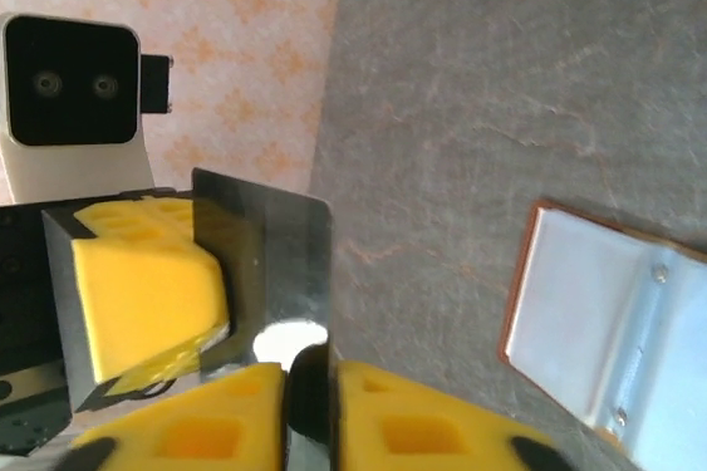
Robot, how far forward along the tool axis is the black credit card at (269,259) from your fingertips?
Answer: 12 mm.
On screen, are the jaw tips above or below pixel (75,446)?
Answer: Above.
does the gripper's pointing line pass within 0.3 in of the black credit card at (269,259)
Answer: No.
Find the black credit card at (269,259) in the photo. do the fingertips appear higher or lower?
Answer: Lower.
